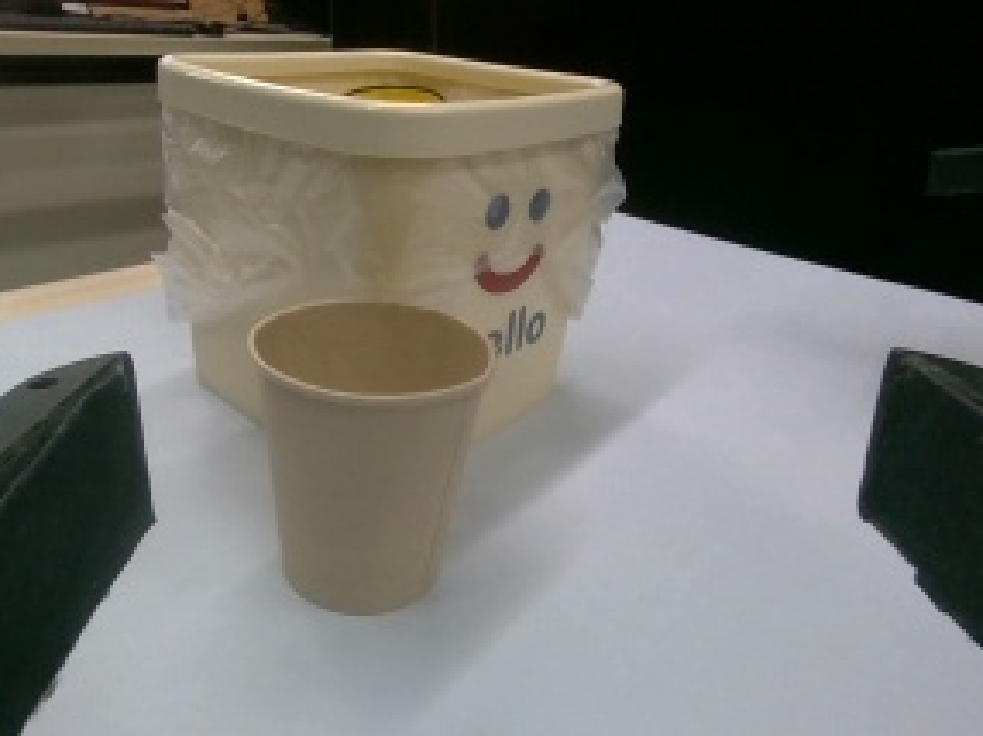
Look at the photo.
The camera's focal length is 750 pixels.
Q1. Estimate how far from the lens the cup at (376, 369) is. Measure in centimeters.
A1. 25.8 cm.

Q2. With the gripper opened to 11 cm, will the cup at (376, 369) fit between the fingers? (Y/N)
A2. Y.

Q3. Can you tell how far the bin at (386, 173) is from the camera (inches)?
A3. 9.3 in.

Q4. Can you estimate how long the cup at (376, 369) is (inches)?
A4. 3.8 in.

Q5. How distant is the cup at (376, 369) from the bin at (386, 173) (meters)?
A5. 0.067 m.

